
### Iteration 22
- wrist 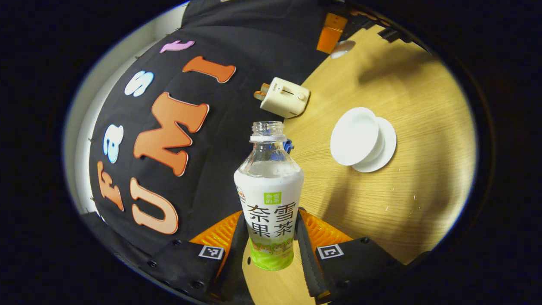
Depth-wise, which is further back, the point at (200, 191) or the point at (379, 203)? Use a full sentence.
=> Looking at the point at (200, 191) and the point at (379, 203), the one further back is the point at (200, 191).
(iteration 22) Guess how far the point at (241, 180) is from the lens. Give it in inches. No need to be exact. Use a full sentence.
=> Measured from the camera, the point at (241, 180) is 4 inches away.

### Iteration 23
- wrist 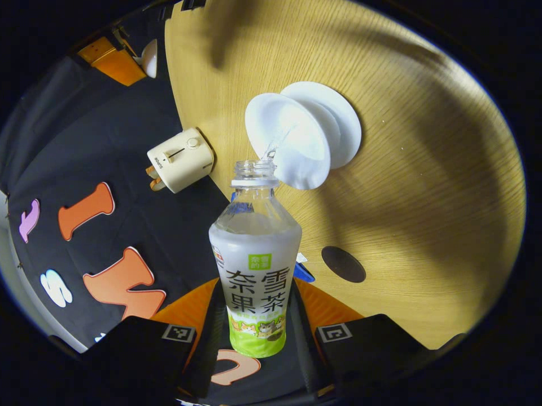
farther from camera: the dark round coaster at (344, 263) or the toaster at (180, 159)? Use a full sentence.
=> Out of the dark round coaster at (344, 263) and the toaster at (180, 159), the one further from the camera is the toaster.
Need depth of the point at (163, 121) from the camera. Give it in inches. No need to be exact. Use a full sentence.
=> From the lens, the point at (163, 121) is about 22 inches away.
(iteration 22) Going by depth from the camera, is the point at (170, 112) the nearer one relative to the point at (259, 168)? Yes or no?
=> no

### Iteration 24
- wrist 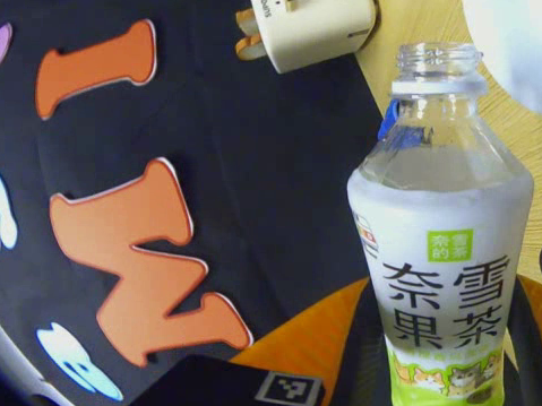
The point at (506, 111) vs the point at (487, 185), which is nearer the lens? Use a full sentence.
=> Of the two, the point at (506, 111) and the point at (487, 185), the one nearest the camera is the point at (487, 185).
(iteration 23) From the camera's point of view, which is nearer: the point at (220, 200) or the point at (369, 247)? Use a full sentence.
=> The nearer to the camera, of the point at (220, 200) and the point at (369, 247), is the point at (369, 247).
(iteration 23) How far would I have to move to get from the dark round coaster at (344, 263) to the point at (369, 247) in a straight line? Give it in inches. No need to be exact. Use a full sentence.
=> The dark round coaster at (344, 263) and the point at (369, 247) are 4 inches apart.

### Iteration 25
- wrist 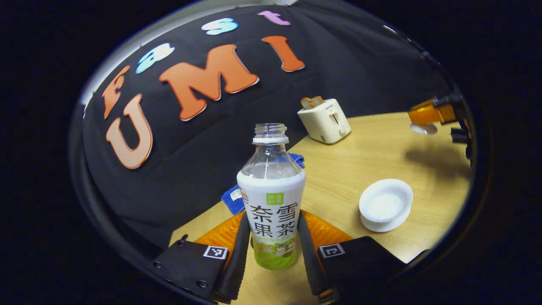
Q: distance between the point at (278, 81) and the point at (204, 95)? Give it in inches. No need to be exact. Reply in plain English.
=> Straight-line distance, the point at (278, 81) to the point at (204, 95): 13 inches.
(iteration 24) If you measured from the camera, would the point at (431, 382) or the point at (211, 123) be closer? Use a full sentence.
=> In the comparison between the point at (431, 382) and the point at (211, 123), the closer to the camera is the point at (431, 382).

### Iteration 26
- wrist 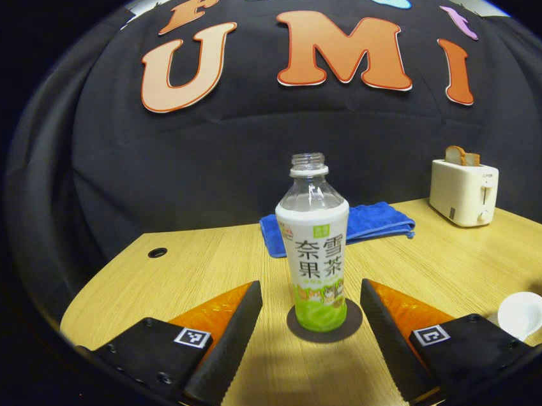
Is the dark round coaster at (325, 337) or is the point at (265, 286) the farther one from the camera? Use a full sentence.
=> Out of the dark round coaster at (325, 337) and the point at (265, 286), the one further from the camera is the point at (265, 286).
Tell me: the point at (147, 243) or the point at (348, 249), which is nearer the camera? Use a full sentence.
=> Measured from the camera, the closer of the point at (147, 243) and the point at (348, 249) is the point at (348, 249).
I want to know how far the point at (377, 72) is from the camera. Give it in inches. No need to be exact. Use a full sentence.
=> Seen from the camera, the point at (377, 72) lies at a depth of 16 inches.
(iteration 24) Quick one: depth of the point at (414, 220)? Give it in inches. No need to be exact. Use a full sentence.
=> Measured from the camera, the point at (414, 220) is 3 inches away.
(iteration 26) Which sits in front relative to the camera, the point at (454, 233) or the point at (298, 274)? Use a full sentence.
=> Between the point at (454, 233) and the point at (298, 274), the one closer to the camera is the point at (298, 274).
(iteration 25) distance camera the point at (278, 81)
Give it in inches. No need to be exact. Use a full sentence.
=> The point at (278, 81) lies at roughly 21 inches from the camera.
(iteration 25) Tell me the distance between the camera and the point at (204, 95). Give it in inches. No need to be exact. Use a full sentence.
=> The distance between the lens and the point at (204, 95) is 19 inches.
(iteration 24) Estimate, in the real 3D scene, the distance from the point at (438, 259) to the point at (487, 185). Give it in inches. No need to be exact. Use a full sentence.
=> Between the point at (438, 259) and the point at (487, 185), the distance is 1 inch.
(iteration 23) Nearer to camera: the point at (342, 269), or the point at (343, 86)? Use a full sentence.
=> Between the point at (342, 269) and the point at (343, 86), the one more in the foreground is the point at (343, 86).
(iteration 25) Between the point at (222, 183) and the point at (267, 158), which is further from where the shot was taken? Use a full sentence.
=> Depth comparison of the point at (267, 158) and the point at (222, 183): the farther is the point at (222, 183).
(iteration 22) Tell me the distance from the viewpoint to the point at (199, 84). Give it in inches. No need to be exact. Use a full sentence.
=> The point at (199, 84) is at a depth of 21 inches.
